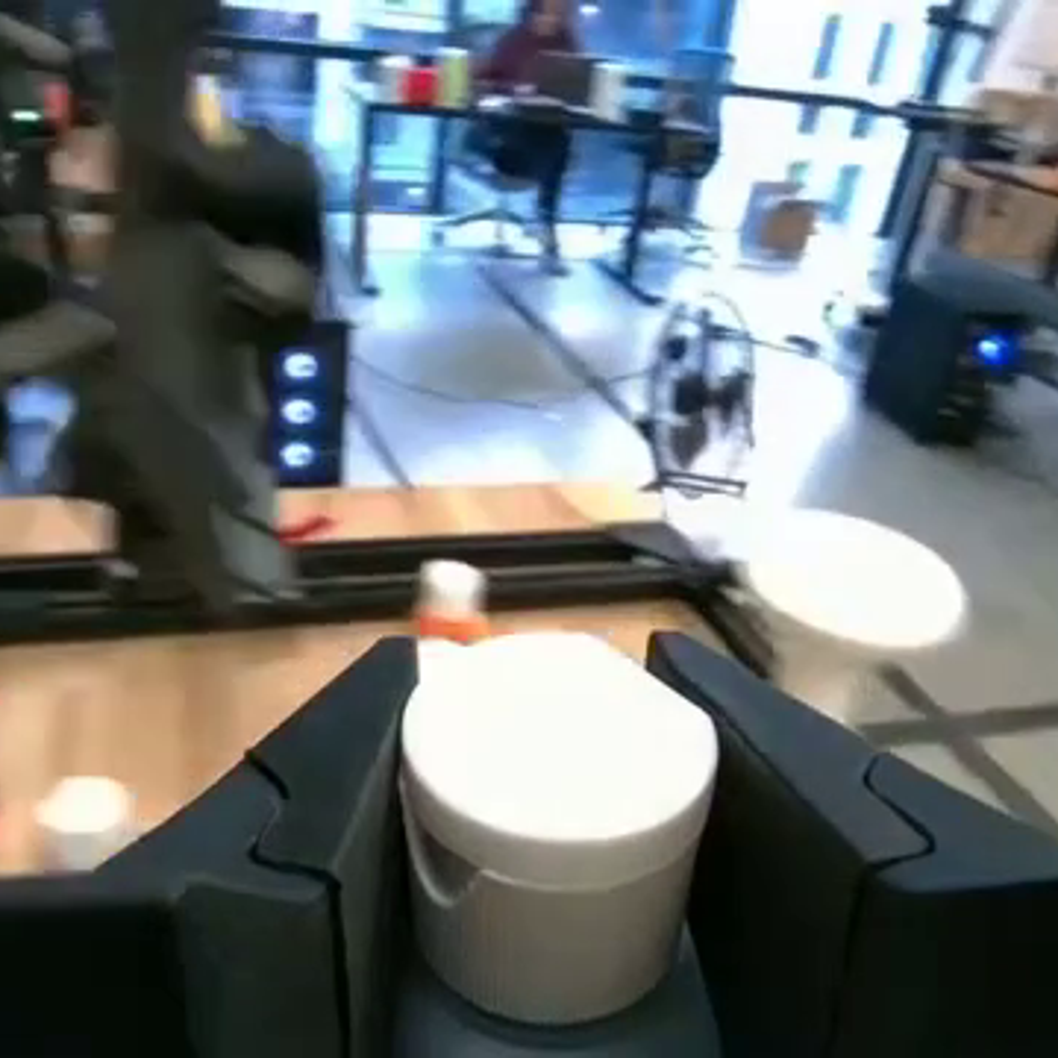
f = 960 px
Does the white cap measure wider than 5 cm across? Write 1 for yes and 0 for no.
0
